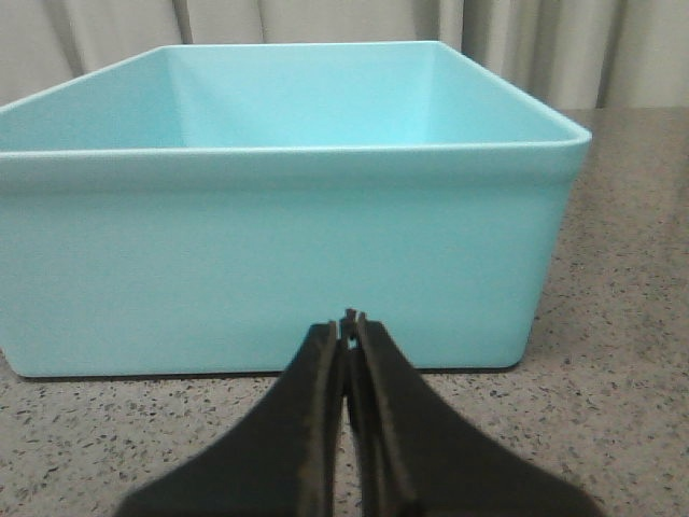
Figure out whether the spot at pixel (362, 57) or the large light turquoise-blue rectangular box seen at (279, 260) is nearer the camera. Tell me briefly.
The closer one is the large light turquoise-blue rectangular box seen at (279, 260).
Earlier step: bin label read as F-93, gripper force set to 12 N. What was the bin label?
It was F-93.
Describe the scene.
A large, open, light turquoise container sits on a speckled brownish-grey surface, with pale curtain-like folds behind it. Dark gripper fingers reach in from the bottom of the view, their tips close together in front of the container.
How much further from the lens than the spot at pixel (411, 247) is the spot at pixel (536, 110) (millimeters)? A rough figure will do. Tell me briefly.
30 mm behind.
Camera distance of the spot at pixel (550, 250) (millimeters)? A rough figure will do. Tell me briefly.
It's 199 mm away.
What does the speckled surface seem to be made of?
It looks like granite or a similar speckled stone.
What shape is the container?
It is a rectangular box shape with slightly tapered sides and an open top.
